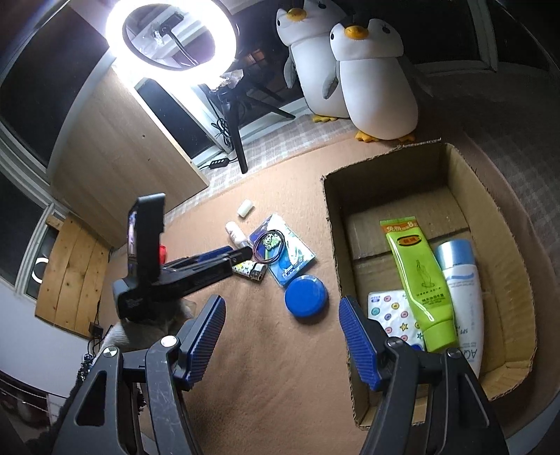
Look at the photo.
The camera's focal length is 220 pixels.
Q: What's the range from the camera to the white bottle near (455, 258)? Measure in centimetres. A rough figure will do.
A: 16 centimeters
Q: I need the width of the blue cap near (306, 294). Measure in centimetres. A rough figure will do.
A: 5 centimeters
